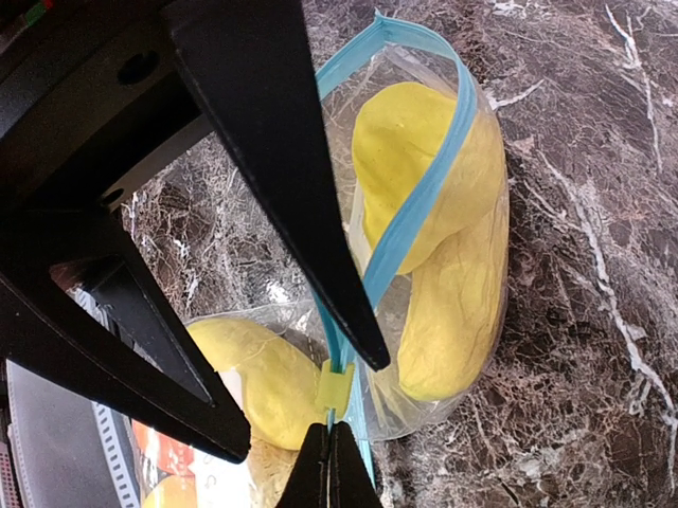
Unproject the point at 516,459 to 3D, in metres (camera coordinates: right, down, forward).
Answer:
(0.104, 0.114, 0.162)

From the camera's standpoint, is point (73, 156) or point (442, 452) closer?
point (73, 156)

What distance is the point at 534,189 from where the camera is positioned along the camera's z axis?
0.200 metres

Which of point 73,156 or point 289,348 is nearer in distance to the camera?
point 73,156

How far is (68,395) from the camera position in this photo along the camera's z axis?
368mm

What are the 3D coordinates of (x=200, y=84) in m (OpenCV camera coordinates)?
(-0.017, -0.023, 0.043)

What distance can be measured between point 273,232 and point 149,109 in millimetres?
204

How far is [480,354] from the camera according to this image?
0.156 m

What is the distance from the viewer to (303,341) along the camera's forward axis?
239 mm

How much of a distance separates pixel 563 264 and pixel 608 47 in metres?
0.188

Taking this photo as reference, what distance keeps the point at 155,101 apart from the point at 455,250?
0.141m

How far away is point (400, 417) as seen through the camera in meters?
0.179

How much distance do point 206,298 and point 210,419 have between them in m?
0.233

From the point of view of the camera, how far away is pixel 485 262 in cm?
16.6

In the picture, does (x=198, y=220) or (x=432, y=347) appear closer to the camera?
(x=432, y=347)

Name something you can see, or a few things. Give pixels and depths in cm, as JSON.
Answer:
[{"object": "yellow slider", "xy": [336, 388], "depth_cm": 9.0}]

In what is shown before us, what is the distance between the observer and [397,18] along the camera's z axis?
0.292 meters

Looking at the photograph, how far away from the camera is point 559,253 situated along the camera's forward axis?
0.603 feet
